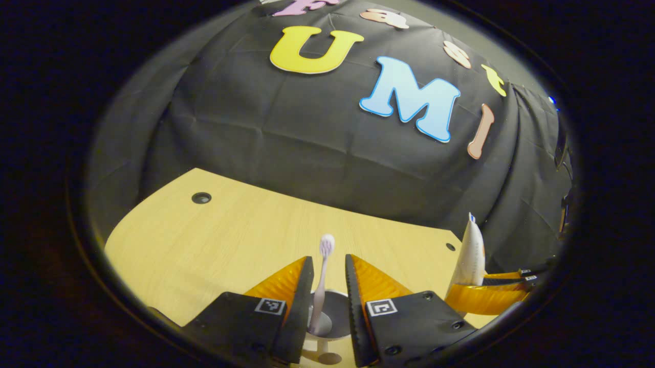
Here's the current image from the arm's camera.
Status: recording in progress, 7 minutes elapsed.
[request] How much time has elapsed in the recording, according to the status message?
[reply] The status message says 7 minutes have elapsed.
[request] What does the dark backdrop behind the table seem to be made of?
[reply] It seems to be made of fabric.
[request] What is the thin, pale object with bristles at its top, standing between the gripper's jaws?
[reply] A toothbrush
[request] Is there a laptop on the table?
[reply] No, there is no laptop on the table.
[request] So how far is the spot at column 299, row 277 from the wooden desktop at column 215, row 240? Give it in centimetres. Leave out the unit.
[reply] 24.8
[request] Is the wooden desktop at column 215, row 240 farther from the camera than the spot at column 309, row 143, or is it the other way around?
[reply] spot at column 309, row 143
